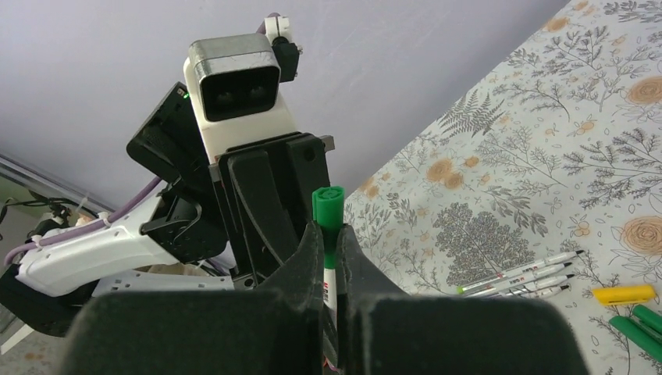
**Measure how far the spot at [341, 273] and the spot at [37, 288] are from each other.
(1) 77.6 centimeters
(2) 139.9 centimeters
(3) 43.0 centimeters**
3

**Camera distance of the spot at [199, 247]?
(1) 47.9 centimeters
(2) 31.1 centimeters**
2

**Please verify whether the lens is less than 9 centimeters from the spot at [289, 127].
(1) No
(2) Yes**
1

